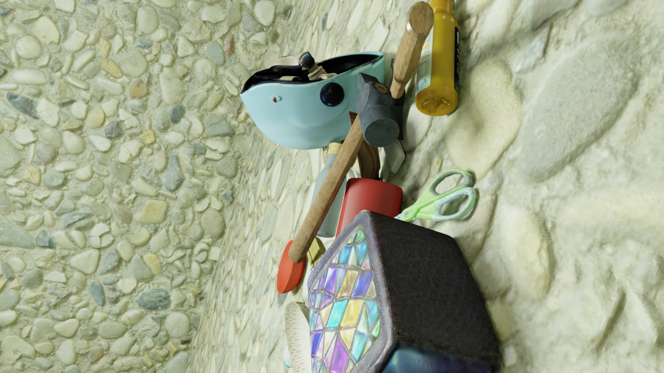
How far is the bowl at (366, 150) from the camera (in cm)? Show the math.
Endpoints: (355, 112), (368, 178)
Physical size ≈ 10.1 cm
Size in the image = √((368 - 355)² + (178 - 112)²) = 67 px
Focal length ≈ 480 px
Distance = focal length · physical size / size in the image = 480 · 10.1 / 67 = 72.4 cm
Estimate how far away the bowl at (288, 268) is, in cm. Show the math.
Endpoints: (293, 240), (279, 293)
Physical size ≈ 12.3 cm
Size in the image = √((293 - 279)² + (293 - 240)²) = 55 px
Distance = focal length · physical size / size in the image = 480 · 12.3 / 55 = 107.3 cm
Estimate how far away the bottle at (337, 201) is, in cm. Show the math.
Endpoints: (340, 142), (318, 236)
Physical size ≈ 16.5 cm
Size in the image = √((340 - 318)² + (236 - 142)²) = 97 px
Distance = focal length · physical size / size in the image = 480 · 16.5 / 97 = 81.6 cm
